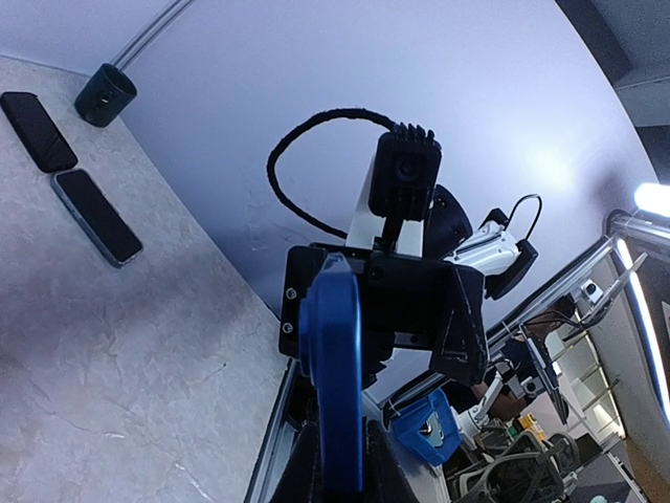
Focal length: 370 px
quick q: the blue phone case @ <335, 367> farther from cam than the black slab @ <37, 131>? no
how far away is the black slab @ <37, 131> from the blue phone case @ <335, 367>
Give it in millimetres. Between the blue phone case @ <335, 367> and the black slab @ <37, 131>, the distance is 533 millimetres.
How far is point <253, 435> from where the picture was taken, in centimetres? The distance between the lens and point <253, 435> is 41.9 centimetres.
